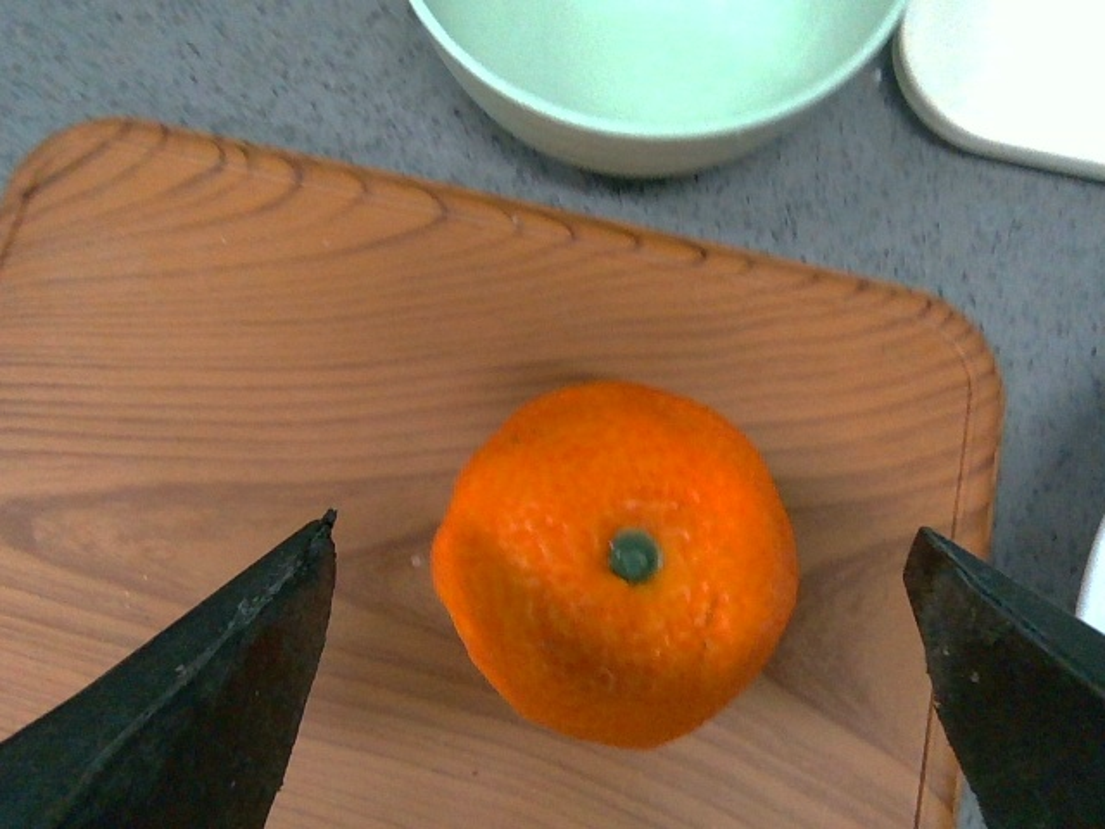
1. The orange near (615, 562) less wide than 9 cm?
yep
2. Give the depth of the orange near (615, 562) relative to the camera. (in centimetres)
roughly 11.3 cm
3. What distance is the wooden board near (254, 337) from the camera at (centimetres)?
roughly 19.4 cm
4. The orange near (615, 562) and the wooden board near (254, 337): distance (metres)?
roughly 0.133 m
